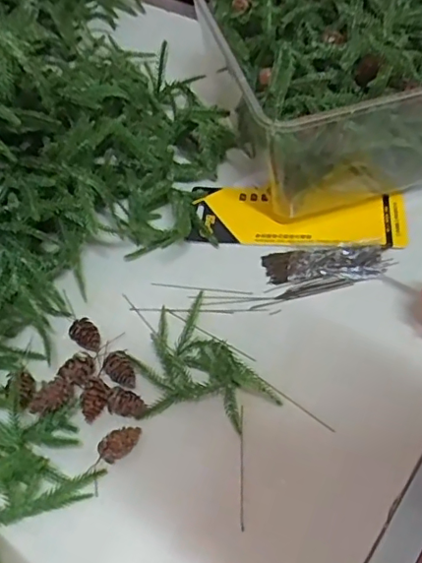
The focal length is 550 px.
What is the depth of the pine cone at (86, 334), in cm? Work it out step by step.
Edges: (72, 321), (100, 349)
True span: about 3.6 cm
Span in the image = sqrt((100 - 72)^2 + (349 - 321)^2) = 40 px
Depth = focal length * true span / span in the image = 550 * 3.6 / 40 = 49.5 cm
